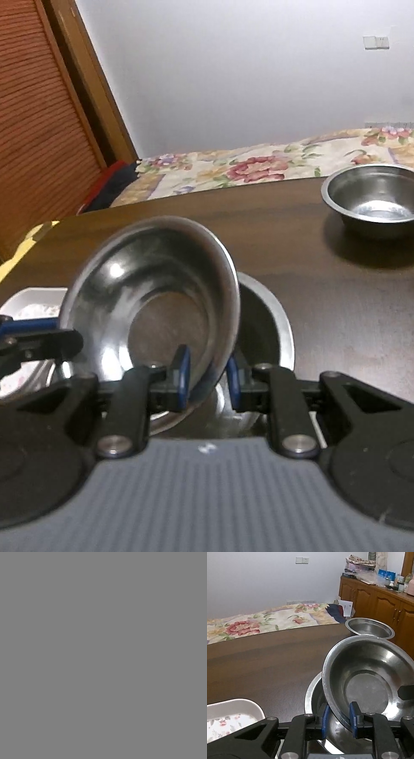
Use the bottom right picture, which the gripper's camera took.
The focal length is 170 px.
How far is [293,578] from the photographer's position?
2086 millimetres

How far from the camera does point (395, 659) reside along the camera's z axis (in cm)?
20.2

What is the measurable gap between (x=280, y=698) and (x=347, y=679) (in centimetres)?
12.3

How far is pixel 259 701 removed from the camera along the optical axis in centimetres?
26.0

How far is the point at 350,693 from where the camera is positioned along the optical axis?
0.19 meters

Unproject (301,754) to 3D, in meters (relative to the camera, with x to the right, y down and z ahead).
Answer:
(-0.005, 0.040, 0.061)

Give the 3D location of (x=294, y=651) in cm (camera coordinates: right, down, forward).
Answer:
(-3.8, -0.9, 38.9)

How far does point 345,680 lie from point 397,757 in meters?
0.15

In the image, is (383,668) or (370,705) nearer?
(370,705)

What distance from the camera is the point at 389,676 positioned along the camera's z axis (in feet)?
0.67

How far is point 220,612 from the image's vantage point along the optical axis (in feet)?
6.44

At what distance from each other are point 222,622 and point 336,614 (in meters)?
0.99

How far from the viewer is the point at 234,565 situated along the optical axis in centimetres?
172.1

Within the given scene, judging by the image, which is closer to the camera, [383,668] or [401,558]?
[383,668]

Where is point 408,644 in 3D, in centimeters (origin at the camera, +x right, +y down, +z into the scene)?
(86.0, -10.9, 132.7)

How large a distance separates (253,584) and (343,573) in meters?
1.26

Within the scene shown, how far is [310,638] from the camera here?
44.4 cm

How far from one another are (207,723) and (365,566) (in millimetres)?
2347

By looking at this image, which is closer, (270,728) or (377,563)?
(270,728)

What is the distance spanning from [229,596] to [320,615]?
52.18 inches

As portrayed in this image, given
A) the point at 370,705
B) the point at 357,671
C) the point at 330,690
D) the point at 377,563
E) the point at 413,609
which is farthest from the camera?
the point at 377,563

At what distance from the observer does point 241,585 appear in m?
1.90

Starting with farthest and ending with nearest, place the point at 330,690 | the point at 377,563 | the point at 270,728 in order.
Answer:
1. the point at 377,563
2. the point at 330,690
3. the point at 270,728
